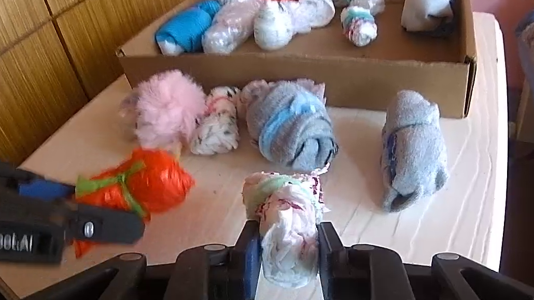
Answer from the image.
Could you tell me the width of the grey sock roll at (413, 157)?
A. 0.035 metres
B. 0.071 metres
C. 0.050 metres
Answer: A
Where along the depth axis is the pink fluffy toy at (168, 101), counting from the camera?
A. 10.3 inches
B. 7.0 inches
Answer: A
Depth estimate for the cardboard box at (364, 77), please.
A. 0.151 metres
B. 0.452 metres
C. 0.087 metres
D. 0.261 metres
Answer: D
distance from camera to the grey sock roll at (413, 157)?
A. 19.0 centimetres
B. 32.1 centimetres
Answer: A
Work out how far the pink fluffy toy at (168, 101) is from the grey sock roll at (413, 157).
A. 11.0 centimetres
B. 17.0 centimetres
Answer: B
